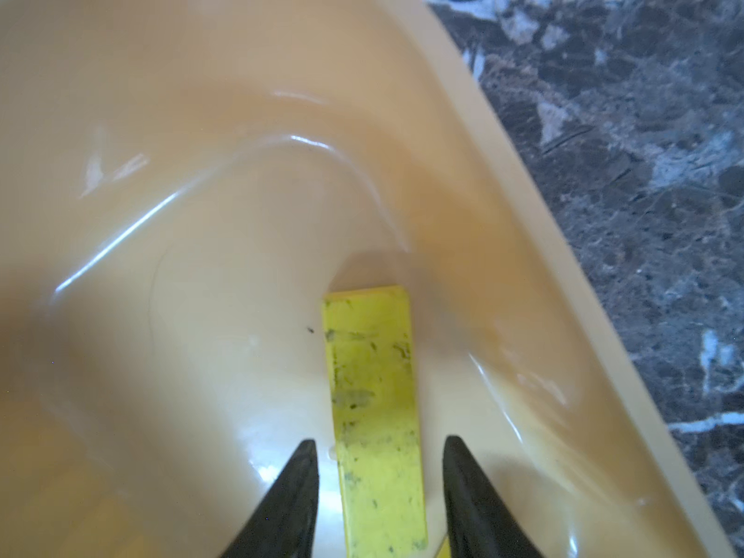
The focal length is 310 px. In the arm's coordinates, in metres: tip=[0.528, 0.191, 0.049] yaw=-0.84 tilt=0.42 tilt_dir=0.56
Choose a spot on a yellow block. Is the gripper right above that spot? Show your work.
Yellow block: pixel (364, 316)
Spot straight below the gripper: (378, 431)
Offset right in the image ≈ -0.005 m
Offset up in the image ≈ 0.037 m
Image right, in the arm's axes = (cos(yaw), sin(yaw)) = (cos(-0.84), sin(-0.84)) = (0.667, -0.745)
Image up, in the arm's axes = (-sin(yaw), cos(yaw)) = (0.745, 0.667)
Move = offset right × image right + offset up × image up = -0.005 × (0.667, -0.745) + 0.037 × (0.745, 0.667) = (0.024, 0.028) m
New position = tip + move = (0.528, 0.191) + (0.024, 0.028) = (0.552, 0.219) m
Distance to move = √(0.024² + 0.028²) = 0.037 m
Lined up (within 0.02 m)? 0.037 ≥ 0.02, so no
